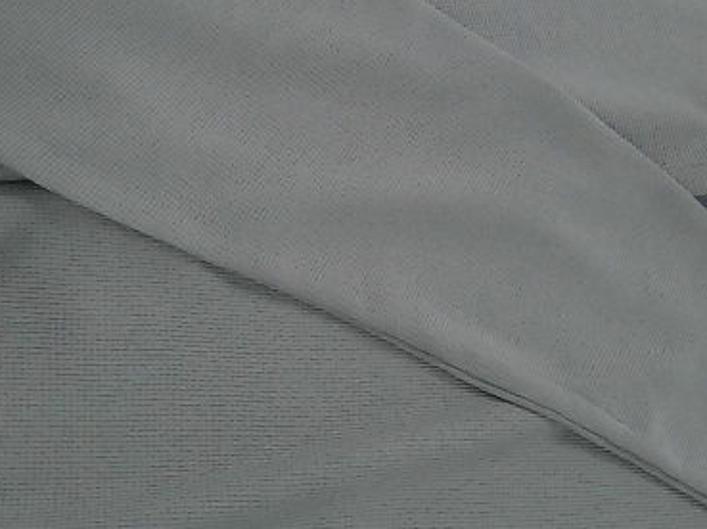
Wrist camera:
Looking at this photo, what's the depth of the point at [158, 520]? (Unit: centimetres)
33.6
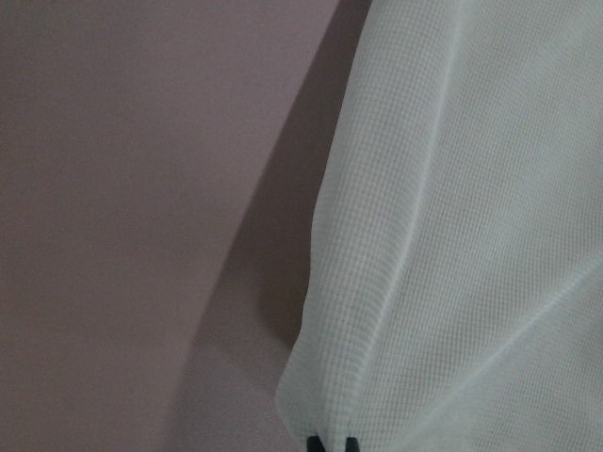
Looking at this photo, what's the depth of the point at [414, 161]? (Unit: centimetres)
18.0
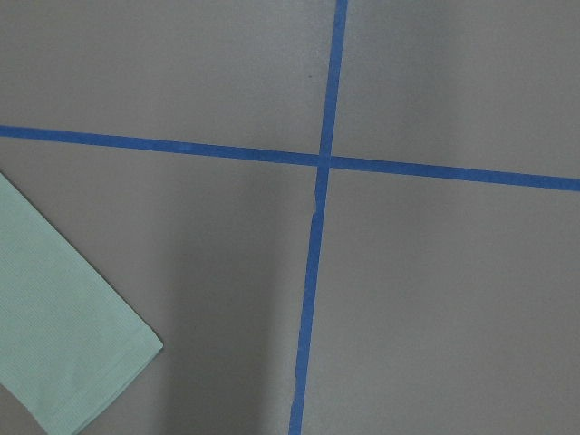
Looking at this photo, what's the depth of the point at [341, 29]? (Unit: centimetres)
35.7
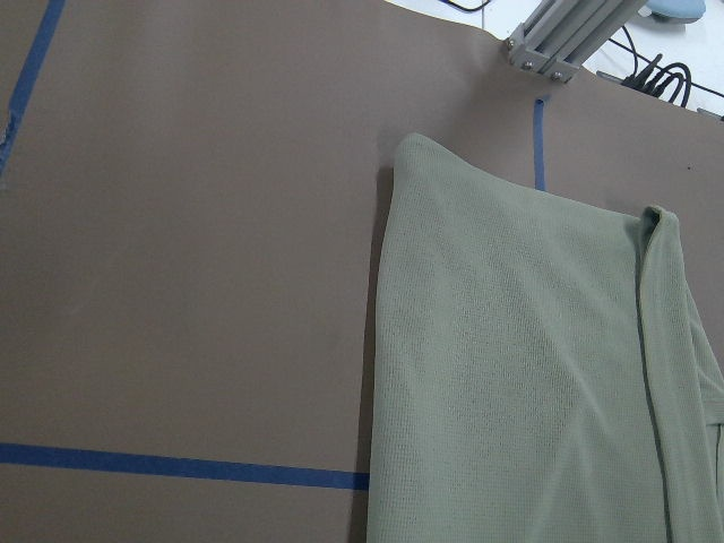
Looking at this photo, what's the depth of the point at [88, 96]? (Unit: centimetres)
35.1
